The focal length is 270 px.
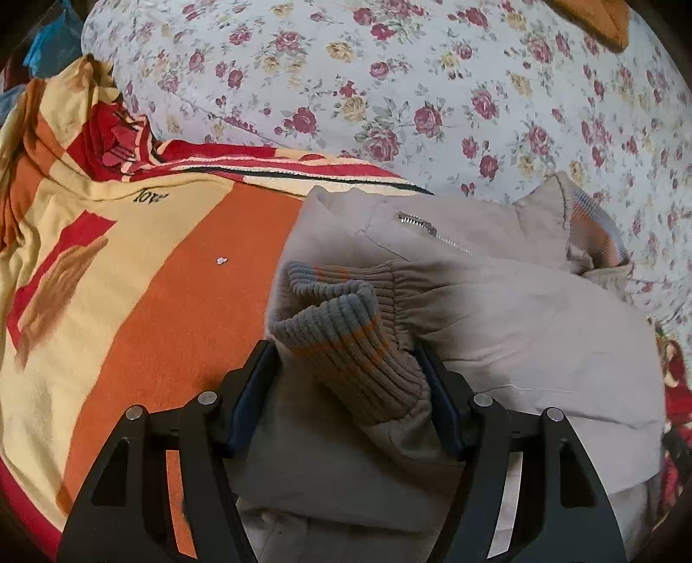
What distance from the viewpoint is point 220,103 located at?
0.210 metres

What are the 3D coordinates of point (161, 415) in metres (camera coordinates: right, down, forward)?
(-0.062, 0.045, 0.068)

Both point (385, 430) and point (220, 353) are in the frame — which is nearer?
point (385, 430)

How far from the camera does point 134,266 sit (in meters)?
0.135

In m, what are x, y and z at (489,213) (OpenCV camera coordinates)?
(0.120, -0.058, 0.189)

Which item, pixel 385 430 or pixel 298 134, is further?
pixel 298 134

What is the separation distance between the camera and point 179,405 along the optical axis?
0.328 ft

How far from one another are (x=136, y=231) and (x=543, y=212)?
332 mm

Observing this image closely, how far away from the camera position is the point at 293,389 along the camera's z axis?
0.101m

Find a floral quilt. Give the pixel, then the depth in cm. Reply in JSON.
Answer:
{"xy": [389, 87], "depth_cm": 18.4}

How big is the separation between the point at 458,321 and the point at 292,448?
0.300 feet

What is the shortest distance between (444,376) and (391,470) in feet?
0.139

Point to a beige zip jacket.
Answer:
[498, 303]

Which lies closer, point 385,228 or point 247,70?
point 385,228

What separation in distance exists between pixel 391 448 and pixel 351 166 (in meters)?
0.212

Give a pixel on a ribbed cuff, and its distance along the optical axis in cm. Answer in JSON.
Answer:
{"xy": [346, 338], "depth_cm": 8.2}

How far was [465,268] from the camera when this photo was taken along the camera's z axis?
0.424ft

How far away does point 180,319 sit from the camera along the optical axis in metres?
0.126

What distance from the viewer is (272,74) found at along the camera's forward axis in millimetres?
191

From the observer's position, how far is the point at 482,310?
118 mm
